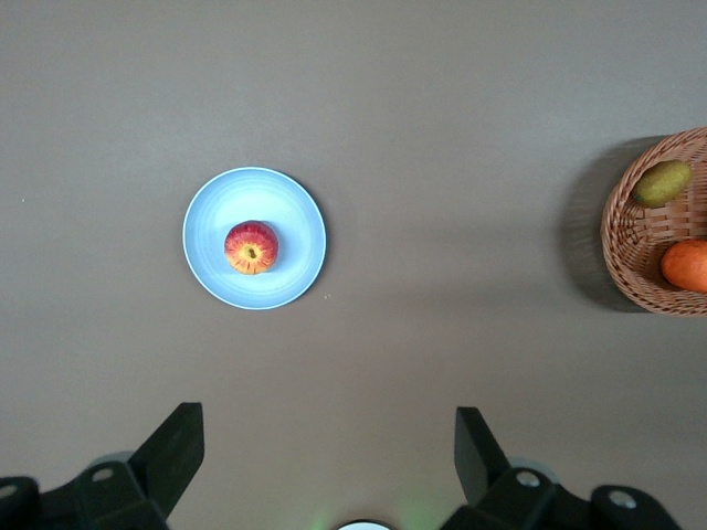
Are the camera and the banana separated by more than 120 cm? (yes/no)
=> I don't see the banana anywhere in the frame.
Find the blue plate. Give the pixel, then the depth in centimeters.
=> (293, 239), 60.8 cm
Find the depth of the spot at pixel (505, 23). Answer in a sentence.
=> The distance from the camera to the spot at pixel (505, 23) is 55.8 cm.
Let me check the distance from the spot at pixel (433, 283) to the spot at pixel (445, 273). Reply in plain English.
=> Straight-line distance, the spot at pixel (433, 283) to the spot at pixel (445, 273): 2.3 cm.
